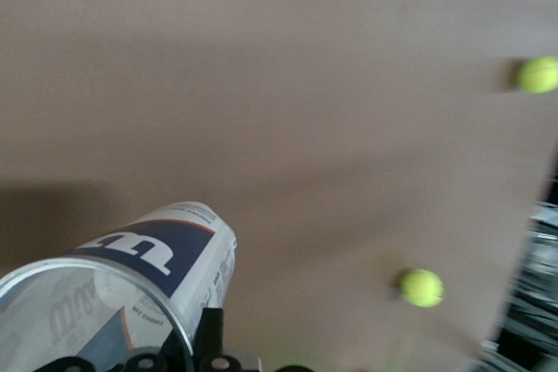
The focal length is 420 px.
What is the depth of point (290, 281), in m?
0.61
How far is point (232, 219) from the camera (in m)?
0.50
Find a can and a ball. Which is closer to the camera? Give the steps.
Can: pixel (51, 312), depth ≈ 18.4 cm
Ball: pixel (544, 73), depth ≈ 77.9 cm
Comparison: 18.4 < 77.9
Closer: can
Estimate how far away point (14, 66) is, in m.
0.32
